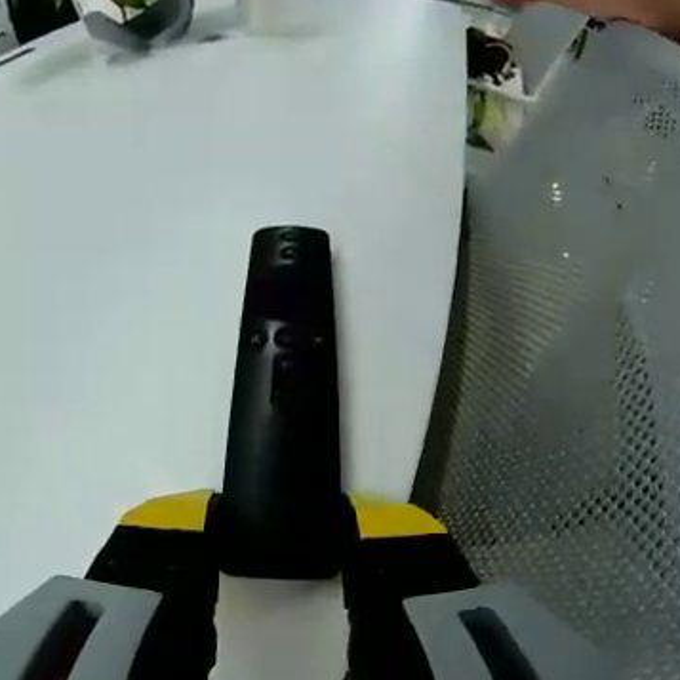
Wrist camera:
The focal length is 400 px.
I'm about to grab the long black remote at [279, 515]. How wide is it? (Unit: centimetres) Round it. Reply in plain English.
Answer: To grasp the long black remote at [279, 515], the gripper must open about 3 cm.
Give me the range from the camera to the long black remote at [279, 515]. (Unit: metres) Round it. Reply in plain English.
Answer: The z-distance from the camera to the long black remote at [279, 515] is 0.10 m.
